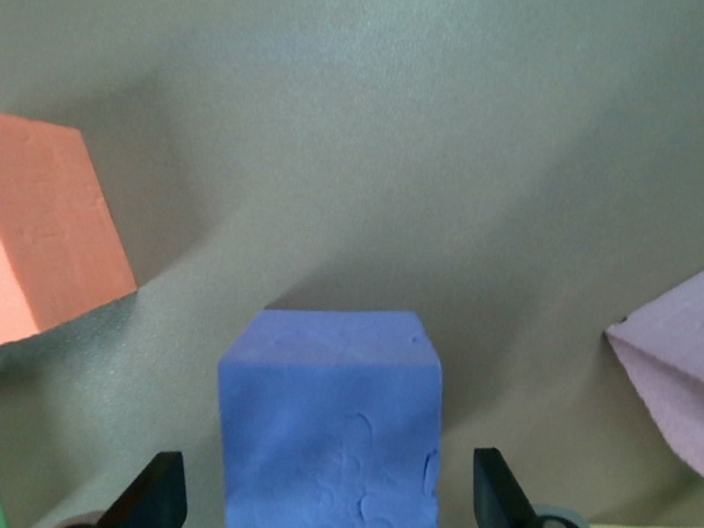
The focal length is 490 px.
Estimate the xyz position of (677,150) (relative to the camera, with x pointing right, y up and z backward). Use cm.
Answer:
(11.7, 4.1, -17.3)

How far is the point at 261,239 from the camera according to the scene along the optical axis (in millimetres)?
182

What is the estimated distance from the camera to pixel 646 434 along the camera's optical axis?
0.187m

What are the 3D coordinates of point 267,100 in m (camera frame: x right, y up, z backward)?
(-0.030, 0.057, -0.175)

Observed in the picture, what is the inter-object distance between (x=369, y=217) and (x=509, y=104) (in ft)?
0.207

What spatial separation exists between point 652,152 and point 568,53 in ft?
0.152

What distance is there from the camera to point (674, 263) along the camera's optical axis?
17.8cm

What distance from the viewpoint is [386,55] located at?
0.171m

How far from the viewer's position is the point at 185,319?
18.7 cm

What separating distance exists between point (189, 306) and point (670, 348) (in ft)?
0.542

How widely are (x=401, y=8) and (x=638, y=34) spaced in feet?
0.271

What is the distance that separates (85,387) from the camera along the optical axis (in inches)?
7.54

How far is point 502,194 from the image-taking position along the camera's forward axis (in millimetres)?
177

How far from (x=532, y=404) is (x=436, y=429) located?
0.087m

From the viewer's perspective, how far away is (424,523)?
120 millimetres

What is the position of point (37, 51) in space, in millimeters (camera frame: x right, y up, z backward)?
(-110, 74, -175)

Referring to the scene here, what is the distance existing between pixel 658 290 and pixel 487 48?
0.357 ft

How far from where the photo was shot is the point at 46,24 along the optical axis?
0.173m
